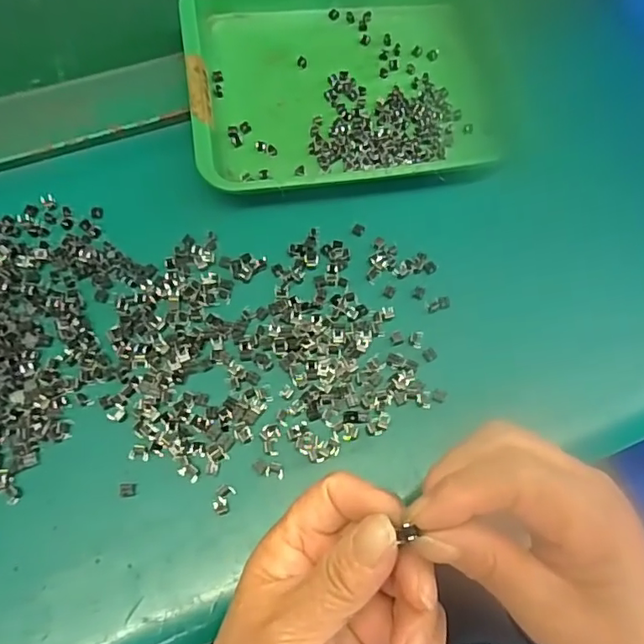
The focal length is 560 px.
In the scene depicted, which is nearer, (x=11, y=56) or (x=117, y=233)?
(x=117, y=233)

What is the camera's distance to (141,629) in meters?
0.258

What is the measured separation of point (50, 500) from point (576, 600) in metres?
0.241

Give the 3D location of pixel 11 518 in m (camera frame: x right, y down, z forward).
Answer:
(-0.151, 0.096, 0.277)

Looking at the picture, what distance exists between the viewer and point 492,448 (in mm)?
199

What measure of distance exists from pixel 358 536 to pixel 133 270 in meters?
0.209

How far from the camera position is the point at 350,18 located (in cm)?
40.5

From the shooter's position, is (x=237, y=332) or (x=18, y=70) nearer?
(x=237, y=332)

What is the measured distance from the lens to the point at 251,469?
286 millimetres

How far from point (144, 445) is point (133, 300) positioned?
0.279 ft

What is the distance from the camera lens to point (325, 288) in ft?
1.081

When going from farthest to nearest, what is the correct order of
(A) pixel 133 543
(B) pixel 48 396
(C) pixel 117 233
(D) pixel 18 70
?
(D) pixel 18 70, (C) pixel 117 233, (B) pixel 48 396, (A) pixel 133 543

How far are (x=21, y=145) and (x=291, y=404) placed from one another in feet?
0.789

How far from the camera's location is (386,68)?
39.0cm

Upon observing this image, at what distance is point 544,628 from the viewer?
198mm

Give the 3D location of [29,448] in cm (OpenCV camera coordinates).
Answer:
(-14.8, 6.4, 28.8)

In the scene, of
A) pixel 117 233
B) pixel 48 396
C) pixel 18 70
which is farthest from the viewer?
pixel 18 70

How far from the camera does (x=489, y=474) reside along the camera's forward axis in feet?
0.622

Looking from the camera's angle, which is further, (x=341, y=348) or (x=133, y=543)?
(x=341, y=348)

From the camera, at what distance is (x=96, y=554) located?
26.9 centimetres

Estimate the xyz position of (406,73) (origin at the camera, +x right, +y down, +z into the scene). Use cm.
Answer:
(6.0, -17.4, 39.2)

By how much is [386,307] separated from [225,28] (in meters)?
0.237

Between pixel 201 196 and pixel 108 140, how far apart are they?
79mm
